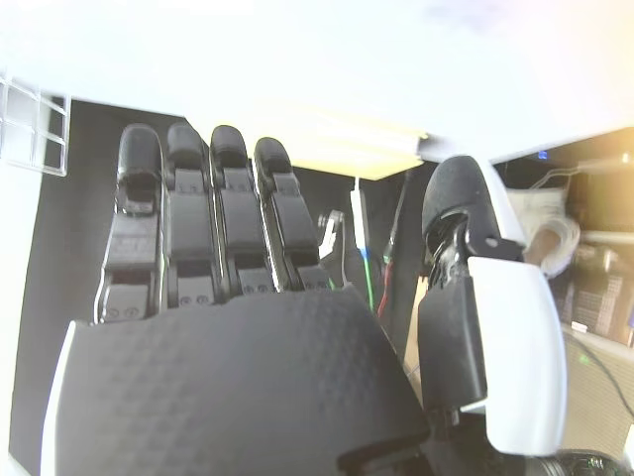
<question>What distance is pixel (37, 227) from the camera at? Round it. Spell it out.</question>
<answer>Forty-nine centimetres</answer>
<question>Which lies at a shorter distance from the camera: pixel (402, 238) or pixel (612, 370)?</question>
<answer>Pixel (402, 238)</answer>
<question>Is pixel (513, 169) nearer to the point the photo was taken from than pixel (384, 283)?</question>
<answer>No</answer>
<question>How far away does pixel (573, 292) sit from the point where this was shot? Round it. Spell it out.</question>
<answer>One hundred eighty-eight centimetres</answer>
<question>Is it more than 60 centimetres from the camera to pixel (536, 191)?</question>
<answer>Yes</answer>
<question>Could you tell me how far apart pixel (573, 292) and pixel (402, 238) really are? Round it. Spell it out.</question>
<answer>One hundred sixty-four centimetres</answer>
